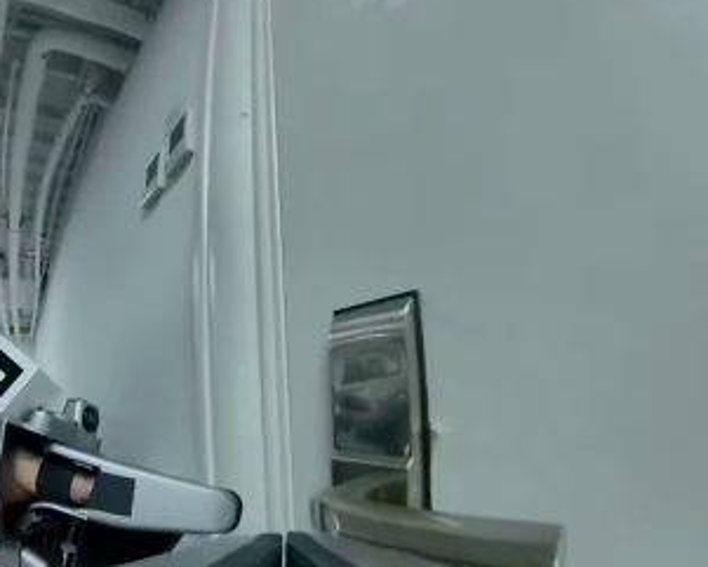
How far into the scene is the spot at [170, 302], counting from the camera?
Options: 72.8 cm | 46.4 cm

46.4 cm

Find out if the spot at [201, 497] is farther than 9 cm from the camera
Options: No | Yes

Yes

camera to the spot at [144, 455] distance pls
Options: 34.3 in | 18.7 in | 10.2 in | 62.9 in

18.7 in

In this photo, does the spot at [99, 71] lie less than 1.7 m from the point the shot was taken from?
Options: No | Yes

Yes

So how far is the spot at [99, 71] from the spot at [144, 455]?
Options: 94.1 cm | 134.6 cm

134.6 cm

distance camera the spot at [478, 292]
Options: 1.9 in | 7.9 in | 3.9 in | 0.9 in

7.9 in

